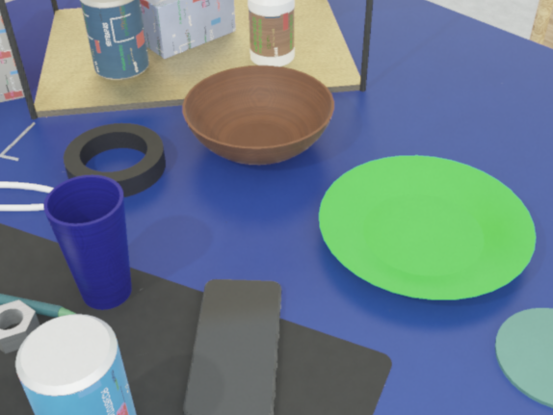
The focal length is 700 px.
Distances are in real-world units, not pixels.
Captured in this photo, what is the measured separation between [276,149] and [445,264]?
0.212 meters

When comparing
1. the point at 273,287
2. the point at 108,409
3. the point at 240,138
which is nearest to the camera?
the point at 108,409

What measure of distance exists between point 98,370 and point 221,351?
164mm

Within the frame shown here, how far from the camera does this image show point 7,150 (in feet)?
2.738

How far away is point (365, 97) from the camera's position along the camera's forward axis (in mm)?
915

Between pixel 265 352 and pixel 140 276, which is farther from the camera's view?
pixel 140 276

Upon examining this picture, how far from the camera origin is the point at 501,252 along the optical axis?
0.683 m

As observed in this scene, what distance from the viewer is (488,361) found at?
0.601 metres

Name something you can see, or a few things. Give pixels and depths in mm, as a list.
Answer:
- plate (427, 227): 721 mm
- can (77, 381): 445 mm

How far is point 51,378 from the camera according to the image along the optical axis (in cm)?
44.6

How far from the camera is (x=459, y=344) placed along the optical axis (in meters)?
0.615

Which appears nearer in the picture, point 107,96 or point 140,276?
point 140,276

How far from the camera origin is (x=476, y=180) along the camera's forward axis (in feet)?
2.482

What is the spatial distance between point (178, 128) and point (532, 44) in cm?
52.8

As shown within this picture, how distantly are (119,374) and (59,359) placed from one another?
0.043m

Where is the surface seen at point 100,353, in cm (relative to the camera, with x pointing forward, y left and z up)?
(46.1, 11.6, -9.6)

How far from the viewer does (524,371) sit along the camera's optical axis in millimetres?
588

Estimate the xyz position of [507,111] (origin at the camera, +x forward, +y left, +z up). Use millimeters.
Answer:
(887, -290, 121)
